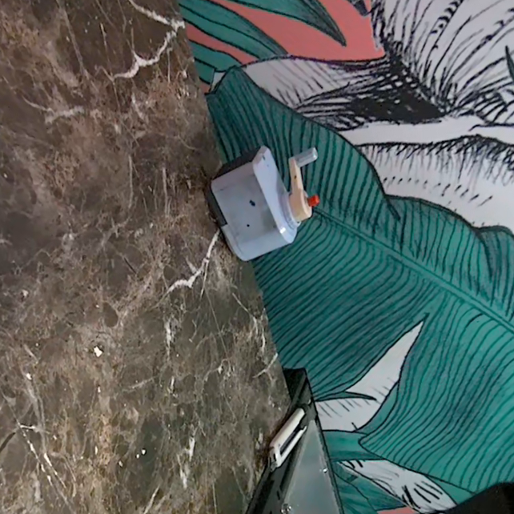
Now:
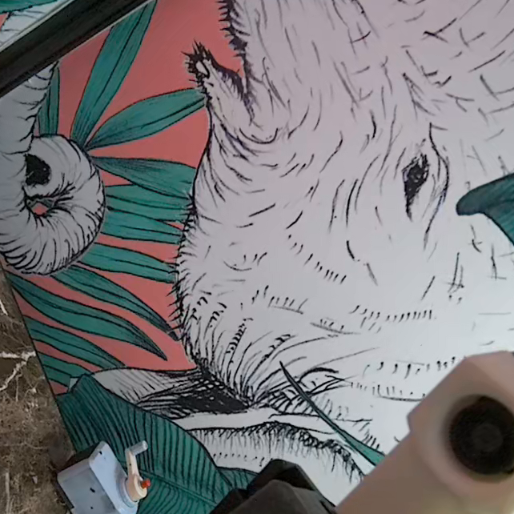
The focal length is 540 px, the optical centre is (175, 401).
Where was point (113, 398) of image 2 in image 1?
[266, 100]
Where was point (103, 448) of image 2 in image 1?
[265, 154]
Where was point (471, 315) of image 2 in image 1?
out of view
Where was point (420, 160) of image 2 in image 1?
out of view
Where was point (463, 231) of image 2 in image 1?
out of view
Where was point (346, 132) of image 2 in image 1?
out of view
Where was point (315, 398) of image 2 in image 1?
out of view
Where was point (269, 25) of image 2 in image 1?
out of view
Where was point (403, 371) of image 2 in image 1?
out of view
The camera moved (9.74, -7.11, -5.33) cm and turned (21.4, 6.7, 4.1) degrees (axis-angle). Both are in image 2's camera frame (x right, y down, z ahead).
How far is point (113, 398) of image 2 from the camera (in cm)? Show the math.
Same point in image 1: (266, 100)
Lens distortion: small, but non-square pixels can throw off triangulation
Depth by eye: about 74.2 cm
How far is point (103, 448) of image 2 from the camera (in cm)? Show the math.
Same point in image 1: (265, 154)
Lens distortion: small, but non-square pixels can throw off triangulation
Depth by eye: about 62.6 cm
